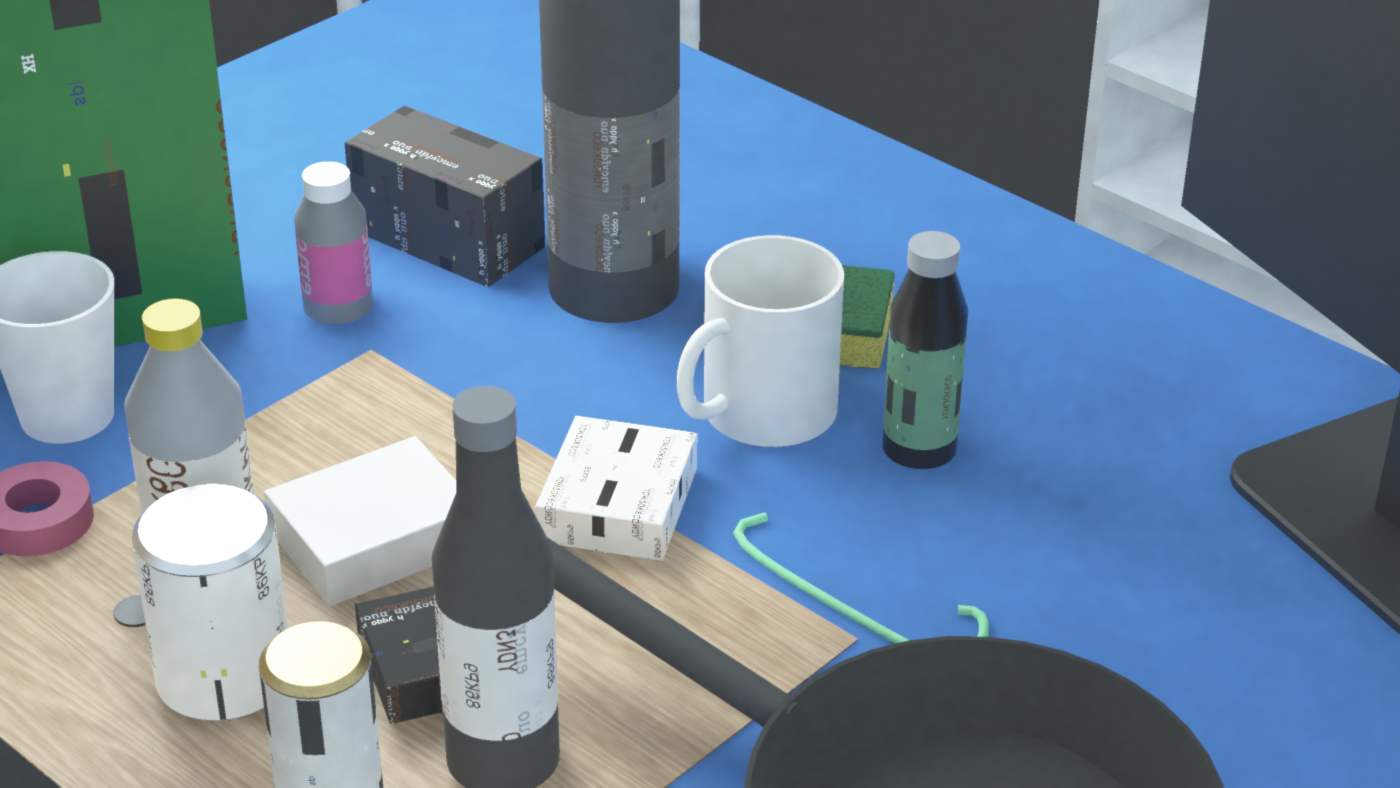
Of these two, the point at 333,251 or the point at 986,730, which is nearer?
the point at 986,730

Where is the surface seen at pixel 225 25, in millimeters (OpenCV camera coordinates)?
(-630, -489, 3350)

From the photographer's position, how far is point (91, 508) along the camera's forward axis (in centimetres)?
148.8

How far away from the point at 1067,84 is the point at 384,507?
76.94 inches

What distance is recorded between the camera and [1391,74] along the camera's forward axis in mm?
1413

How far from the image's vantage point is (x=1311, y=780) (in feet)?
4.351

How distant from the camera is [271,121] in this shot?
187.1cm

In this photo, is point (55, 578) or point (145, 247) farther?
point (145, 247)

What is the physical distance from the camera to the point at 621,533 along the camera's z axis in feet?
4.784

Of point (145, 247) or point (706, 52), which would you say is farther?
point (706, 52)

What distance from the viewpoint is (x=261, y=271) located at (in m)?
1.709

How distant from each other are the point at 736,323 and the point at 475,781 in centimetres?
34.5

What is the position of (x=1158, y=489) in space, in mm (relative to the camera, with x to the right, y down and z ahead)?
(277, 58, 1524)

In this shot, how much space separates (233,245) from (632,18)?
12.04 inches

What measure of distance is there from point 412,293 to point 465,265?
4.0cm

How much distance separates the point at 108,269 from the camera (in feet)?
5.042

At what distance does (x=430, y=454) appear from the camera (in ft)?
4.901
